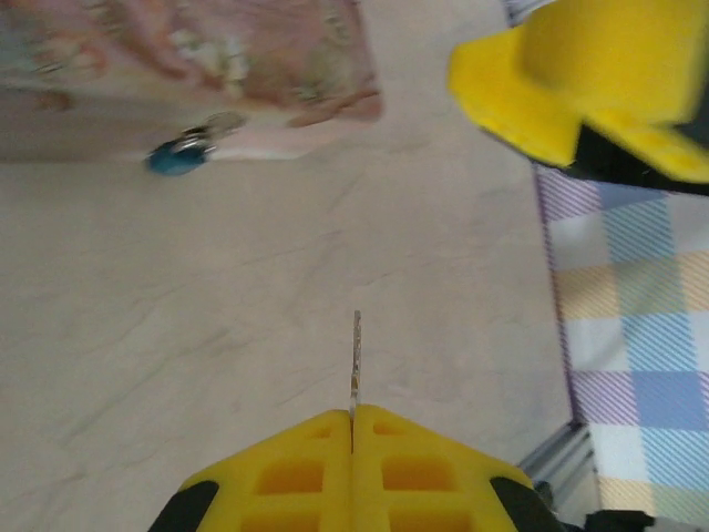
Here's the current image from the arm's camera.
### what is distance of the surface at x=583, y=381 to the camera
~73.9 cm

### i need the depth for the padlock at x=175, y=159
~23.1 cm

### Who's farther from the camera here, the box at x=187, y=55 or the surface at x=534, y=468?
The surface at x=534, y=468

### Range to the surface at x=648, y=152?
~11.8 cm

